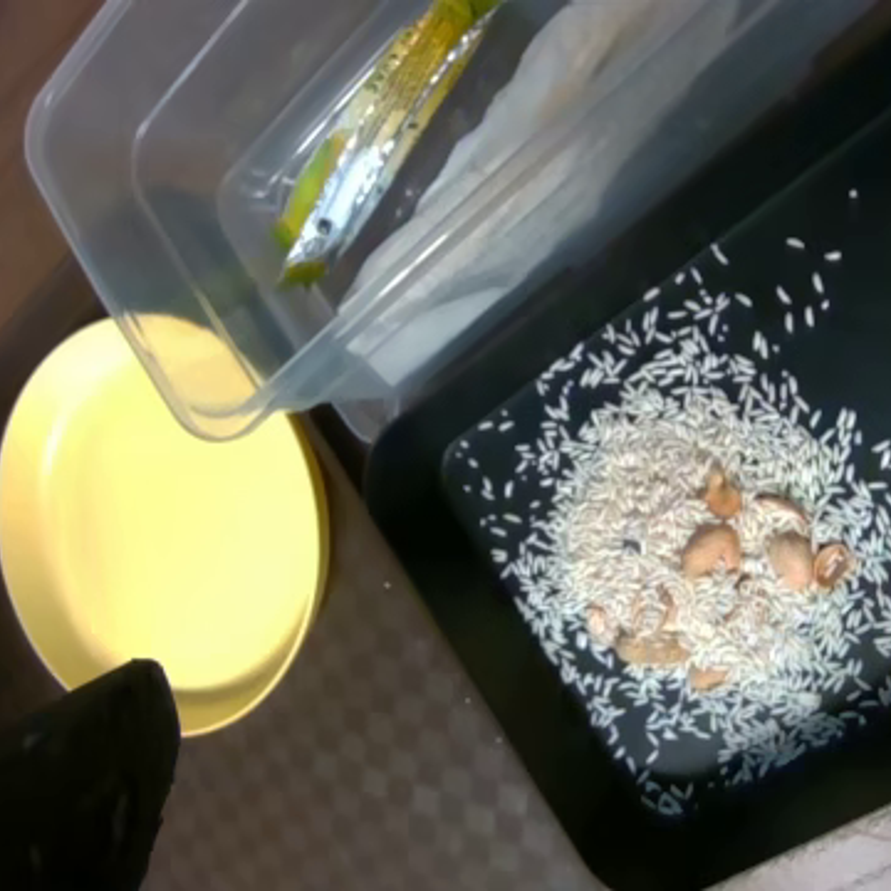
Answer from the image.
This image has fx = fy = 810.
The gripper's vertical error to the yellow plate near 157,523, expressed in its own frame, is 12 centimetres down.
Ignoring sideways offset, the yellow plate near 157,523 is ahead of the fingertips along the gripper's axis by 25 centimetres.
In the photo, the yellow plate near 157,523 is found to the left of the gripper.
